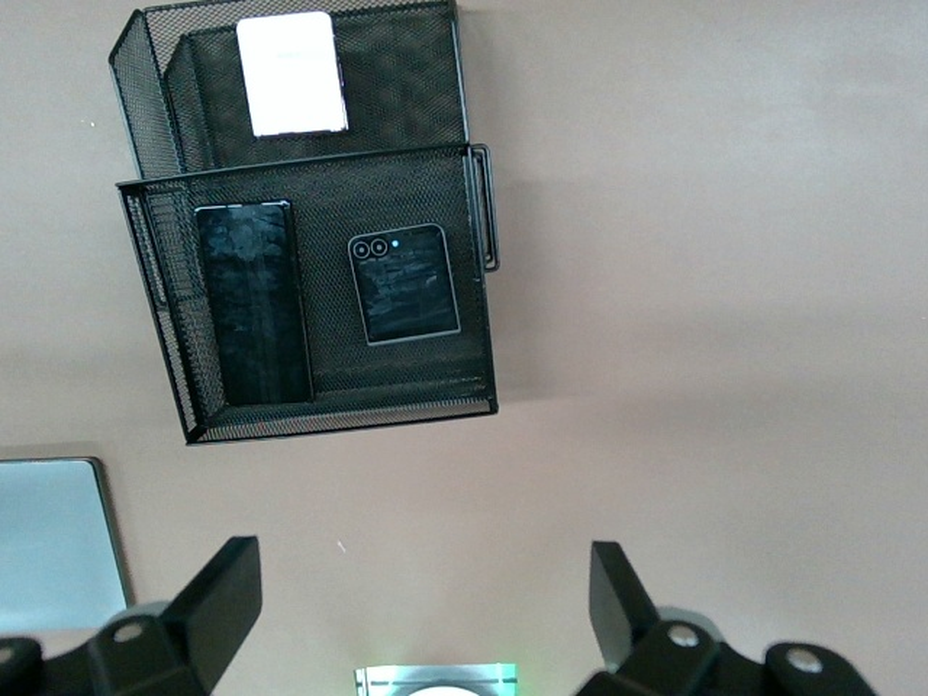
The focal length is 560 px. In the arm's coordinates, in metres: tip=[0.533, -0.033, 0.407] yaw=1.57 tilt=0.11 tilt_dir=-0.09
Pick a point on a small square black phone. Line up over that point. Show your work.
Small square black phone: at (400, 267)
Where the gripper would land: (456, 317)
Error right in the image ≈ -0.039 m
Error up in the image ≈ 0.061 m
Image right, in the arm's axes = (cos(yaw), sin(yaw)) = (cos(1.57), sin(1.57)) = (0.001, 1.000)
Image up, in the arm's axes = (-sin(yaw), cos(yaw)) = (-1.000, 0.001)
Move = error right × image right + error up × image up = -0.039 × (0.001, 1.000) + 0.061 × (-1.000, 0.001) = (-0.061, -0.039) m
Goal = tip + move = (0.533, -0.033) + (-0.061, -0.039) = (0.472, -0.072) m
Distance to move = √((-0.061)² + (-0.039)²) = 0.072 m
Lined up before moving (within 0.02 m)? 0.072 ≥ 0.02, so no
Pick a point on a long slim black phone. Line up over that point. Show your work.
Long slim black phone: at (247, 239)
Where the gripper would land: (456, 317)
Error right in the image ≈ -0.151 m
Error up in the image ≈ 0.083 m
Image right, in the arm's axes = (cos(yaw), sin(yaw)) = (cos(1.57), sin(1.57)) = (0.001, 1.000)
Image up, in the arm's axes = (-sin(yaw), cos(yaw)) = (-1.000, 0.001)
Move = error right × image right + error up × image up = -0.151 × (0.001, 1.000) + 0.083 × (-1.000, 0.001) = (-0.083, -0.151) m
Goal = tip + move = (0.533, -0.033) + (-0.083, -0.151) = (0.450, -0.184) m
Distance to move = √((-0.083)² + (-0.151)²) = 0.172 m
Lined up before moving (within 0.02 m)? 0.172 ≥ 0.02, so no
